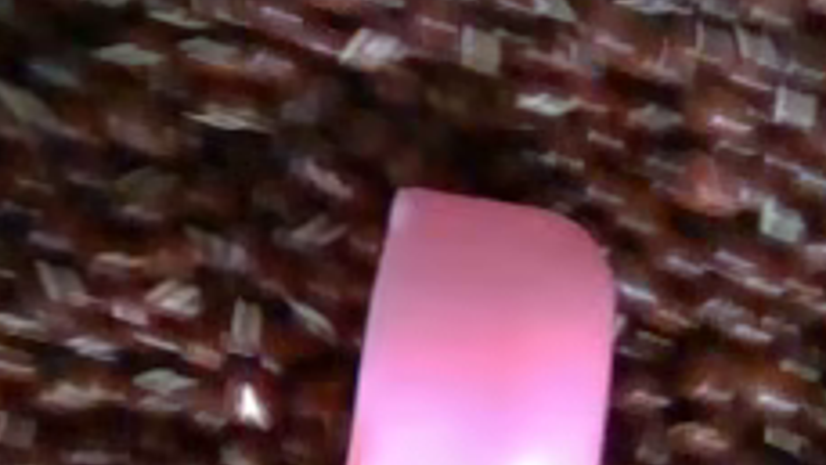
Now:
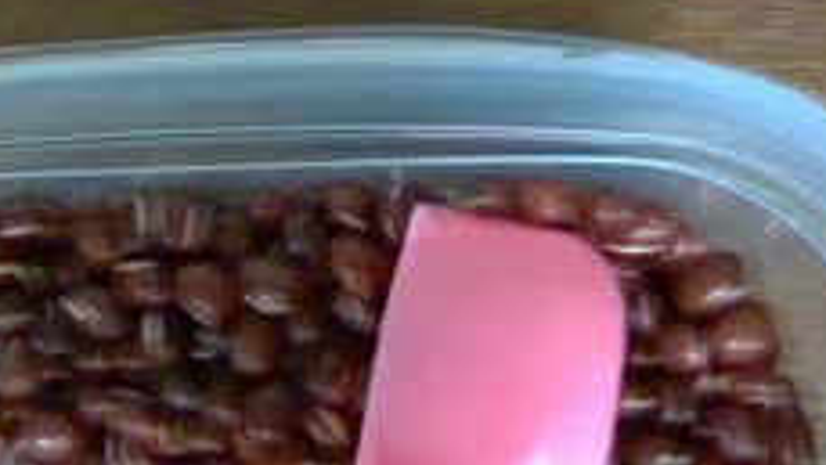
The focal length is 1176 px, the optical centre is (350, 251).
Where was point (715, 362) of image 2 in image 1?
out of view
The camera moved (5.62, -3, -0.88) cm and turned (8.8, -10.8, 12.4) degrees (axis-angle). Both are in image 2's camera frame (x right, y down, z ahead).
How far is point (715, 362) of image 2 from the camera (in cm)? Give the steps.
Same point in image 1: out of view, so can't triangulate
Depth: about 13.7 cm
